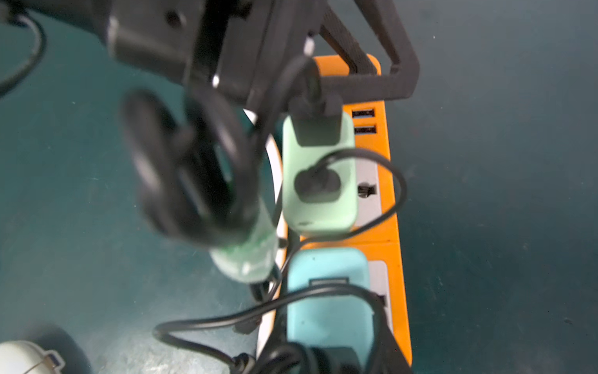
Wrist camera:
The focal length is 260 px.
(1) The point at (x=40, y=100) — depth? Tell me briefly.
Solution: Measured from the camera, the point at (x=40, y=100) is 22.7 cm away.
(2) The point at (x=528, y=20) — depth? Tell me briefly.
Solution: Measured from the camera, the point at (x=528, y=20) is 18.1 cm away.
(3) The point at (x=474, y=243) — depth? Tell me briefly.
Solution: Measured from the camera, the point at (x=474, y=243) is 15.1 cm away.
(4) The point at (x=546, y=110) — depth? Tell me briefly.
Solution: Measured from the camera, the point at (x=546, y=110) is 16.2 cm away.
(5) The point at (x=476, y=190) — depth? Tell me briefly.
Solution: Measured from the camera, the point at (x=476, y=190) is 15.8 cm away.
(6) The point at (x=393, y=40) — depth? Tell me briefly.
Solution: Measured from the camera, the point at (x=393, y=40) is 9.2 cm away.
